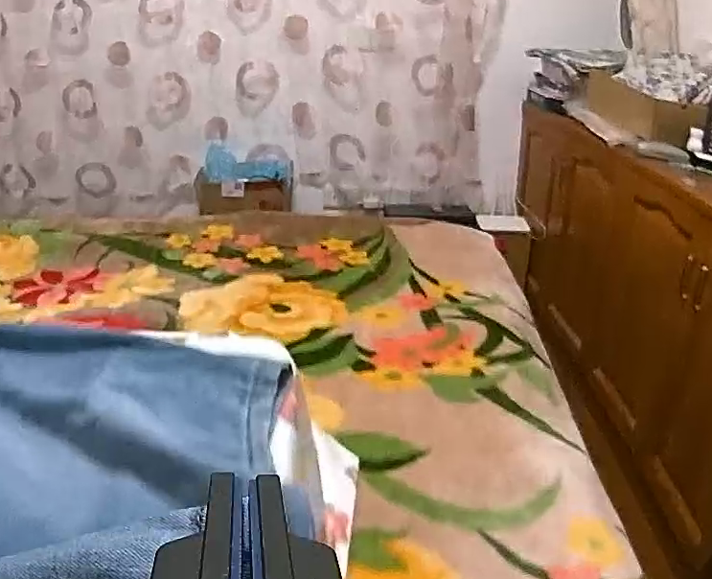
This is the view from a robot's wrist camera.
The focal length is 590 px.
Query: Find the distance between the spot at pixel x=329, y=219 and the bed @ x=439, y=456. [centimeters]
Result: They're about 90.4 centimeters apart.
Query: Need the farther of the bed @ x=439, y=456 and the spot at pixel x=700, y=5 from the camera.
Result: The farther one is the spot at pixel x=700, y=5.
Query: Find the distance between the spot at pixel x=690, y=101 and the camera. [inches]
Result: I'd estimate 56.8 inches.
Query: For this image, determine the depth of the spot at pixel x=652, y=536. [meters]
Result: Somewhere near 1.246 meters.
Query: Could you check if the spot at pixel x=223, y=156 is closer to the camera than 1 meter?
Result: no
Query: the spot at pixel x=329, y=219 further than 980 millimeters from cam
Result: yes
